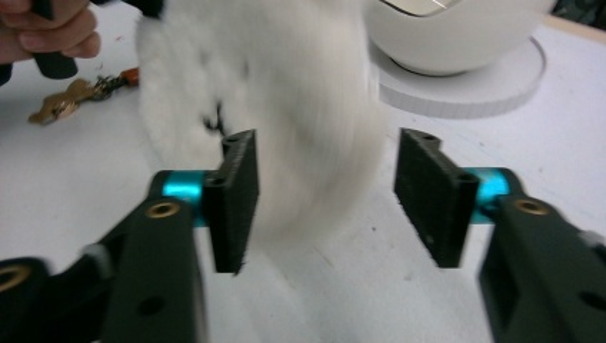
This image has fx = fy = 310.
the point at x=559, y=115 depth (from camera): 23 centimetres.
3D distance between the point at x=508, y=252 and the point at x=563, y=177: 18 centimetres.
depth to the point at x=495, y=253: 7 centimetres.
depth of the point at x=563, y=177: 19 centimetres.
foreground pick, the point at x=389, y=52 vs the point at x=549, y=176: The point at x=549, y=176.
measured distance the point at x=559, y=115 to the point at x=389, y=52: 14 centimetres.
